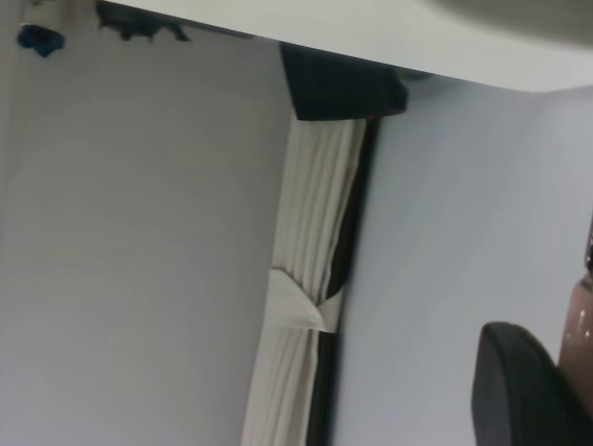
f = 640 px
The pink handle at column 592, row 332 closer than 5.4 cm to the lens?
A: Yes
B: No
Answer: B
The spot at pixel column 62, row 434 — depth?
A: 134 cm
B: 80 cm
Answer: A
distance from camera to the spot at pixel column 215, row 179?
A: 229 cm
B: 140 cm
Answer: B
